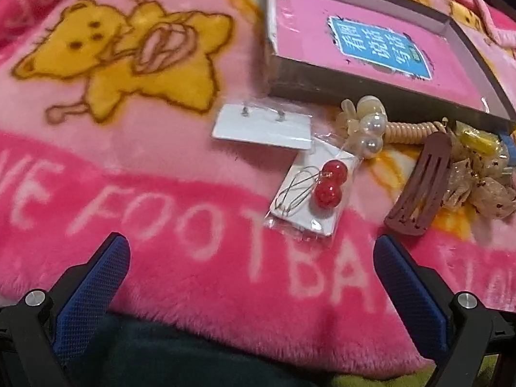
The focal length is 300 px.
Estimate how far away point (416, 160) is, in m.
0.226
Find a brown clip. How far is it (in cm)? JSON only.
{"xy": [418, 198], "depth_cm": 19.1}
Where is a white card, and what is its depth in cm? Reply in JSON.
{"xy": [261, 132], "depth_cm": 19.7}
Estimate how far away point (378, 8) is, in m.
0.370
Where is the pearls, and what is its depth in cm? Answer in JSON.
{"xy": [367, 128], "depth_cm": 19.5}
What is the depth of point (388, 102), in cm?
22.7
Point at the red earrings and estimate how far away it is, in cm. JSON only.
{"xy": [328, 183], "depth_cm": 17.3}
